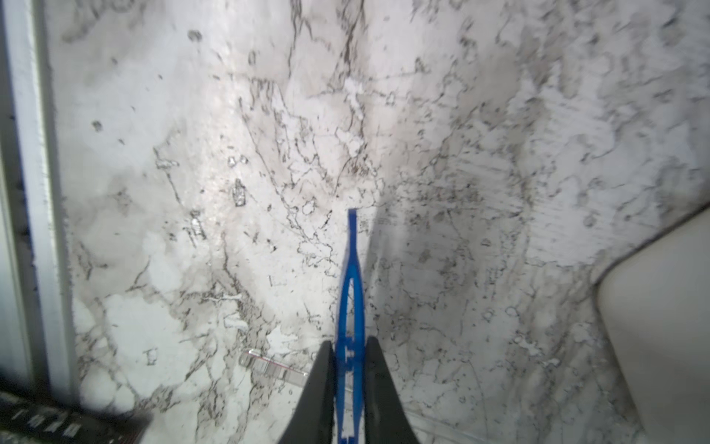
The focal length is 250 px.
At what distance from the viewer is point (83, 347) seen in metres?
0.122

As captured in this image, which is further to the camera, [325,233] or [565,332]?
[565,332]

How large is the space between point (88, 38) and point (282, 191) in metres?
0.083

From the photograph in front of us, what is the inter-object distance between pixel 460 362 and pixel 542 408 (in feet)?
0.233

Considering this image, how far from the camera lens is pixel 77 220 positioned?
105mm

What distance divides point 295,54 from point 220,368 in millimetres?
146

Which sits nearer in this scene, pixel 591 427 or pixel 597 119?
pixel 597 119

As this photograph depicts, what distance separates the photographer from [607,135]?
0.366ft

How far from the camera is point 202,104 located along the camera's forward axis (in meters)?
0.097

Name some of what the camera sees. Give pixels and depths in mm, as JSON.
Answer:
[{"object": "blue tweezers", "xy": [352, 276], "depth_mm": 112}]

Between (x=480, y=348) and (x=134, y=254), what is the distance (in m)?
0.182

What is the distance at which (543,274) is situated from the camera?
0.426ft

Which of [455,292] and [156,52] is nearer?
[156,52]

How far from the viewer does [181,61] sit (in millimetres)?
92

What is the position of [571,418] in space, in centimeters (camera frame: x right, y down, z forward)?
(14.8, 12.5, 16.2)

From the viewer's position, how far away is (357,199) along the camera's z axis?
111mm

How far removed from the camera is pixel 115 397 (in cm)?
13.2

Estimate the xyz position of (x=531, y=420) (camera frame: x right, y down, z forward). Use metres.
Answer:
(0.121, 0.125, 0.160)
